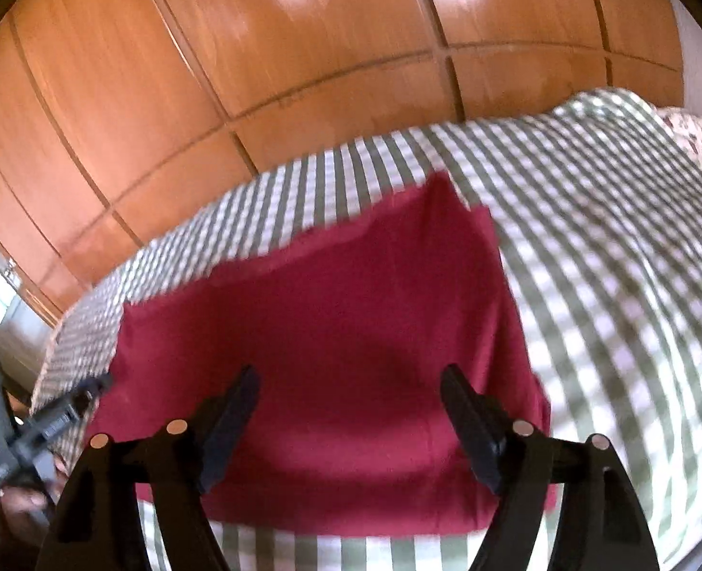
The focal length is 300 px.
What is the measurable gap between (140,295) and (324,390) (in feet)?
1.453

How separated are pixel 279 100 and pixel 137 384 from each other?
457 mm

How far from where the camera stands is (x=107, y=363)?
34.0cm

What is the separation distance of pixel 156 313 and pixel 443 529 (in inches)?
13.69

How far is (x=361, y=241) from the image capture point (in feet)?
0.790

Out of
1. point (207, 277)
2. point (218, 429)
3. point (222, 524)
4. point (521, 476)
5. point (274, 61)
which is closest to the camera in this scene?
point (521, 476)

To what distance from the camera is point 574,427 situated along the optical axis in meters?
0.121

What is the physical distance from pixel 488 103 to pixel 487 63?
8.0cm

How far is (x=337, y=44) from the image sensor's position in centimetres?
34.8

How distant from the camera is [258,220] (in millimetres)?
399

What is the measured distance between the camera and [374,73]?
38.7 cm

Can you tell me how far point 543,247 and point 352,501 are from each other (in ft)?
0.773

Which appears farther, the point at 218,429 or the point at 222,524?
the point at 222,524

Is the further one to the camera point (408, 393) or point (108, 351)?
point (108, 351)

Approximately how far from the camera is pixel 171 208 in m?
0.545

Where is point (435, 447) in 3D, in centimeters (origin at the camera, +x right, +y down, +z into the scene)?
(4.5, 8.4, 13.5)

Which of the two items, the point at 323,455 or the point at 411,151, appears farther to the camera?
the point at 411,151

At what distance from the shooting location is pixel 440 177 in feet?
0.745

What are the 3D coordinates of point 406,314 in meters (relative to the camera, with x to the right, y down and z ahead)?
(0.035, 0.018, 0.188)

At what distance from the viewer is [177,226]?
52.8cm

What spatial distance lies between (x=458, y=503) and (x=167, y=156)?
0.646m

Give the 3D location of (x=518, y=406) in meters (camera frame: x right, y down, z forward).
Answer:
(0.085, 0.061, 0.125)

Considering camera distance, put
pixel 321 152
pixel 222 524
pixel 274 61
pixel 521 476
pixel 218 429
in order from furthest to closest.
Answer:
1. pixel 321 152
2. pixel 274 61
3. pixel 222 524
4. pixel 218 429
5. pixel 521 476
